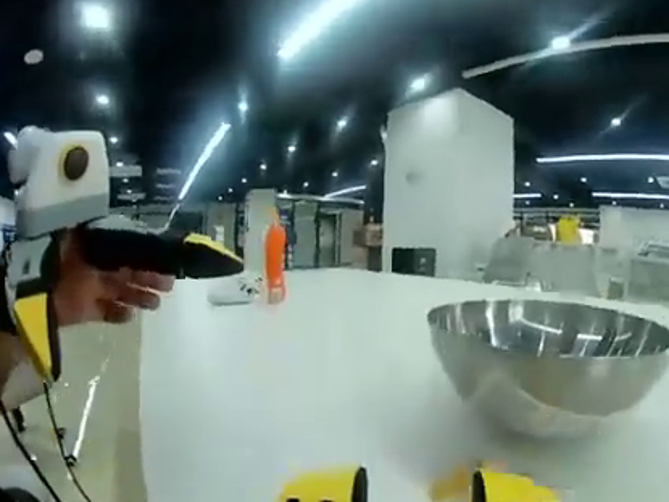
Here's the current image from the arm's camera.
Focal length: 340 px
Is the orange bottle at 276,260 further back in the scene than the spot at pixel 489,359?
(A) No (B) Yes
B

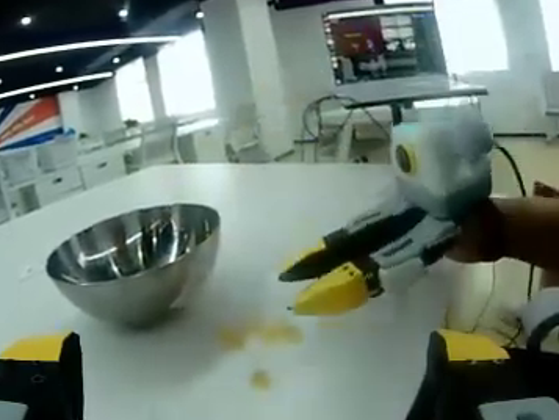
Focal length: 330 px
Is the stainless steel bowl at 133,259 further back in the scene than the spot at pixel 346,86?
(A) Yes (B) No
B

